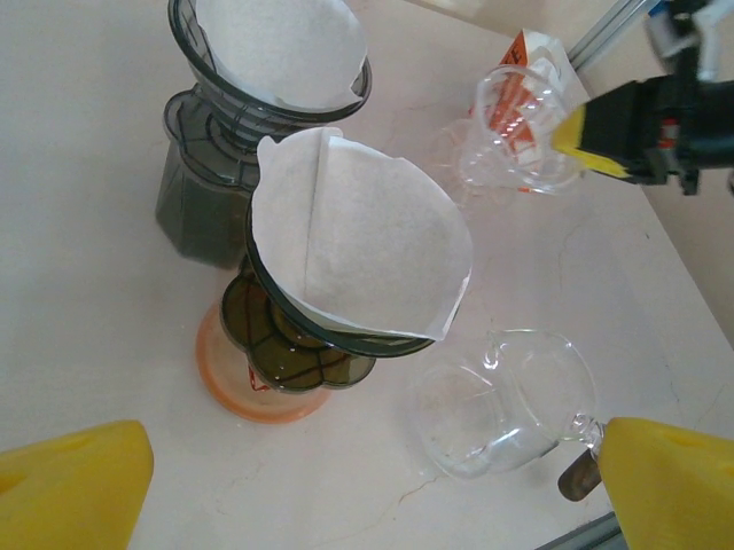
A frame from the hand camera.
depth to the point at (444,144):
54.6 cm.
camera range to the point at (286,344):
23.8 cm.
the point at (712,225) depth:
71.3 cm.
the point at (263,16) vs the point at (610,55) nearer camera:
The point at (263,16).
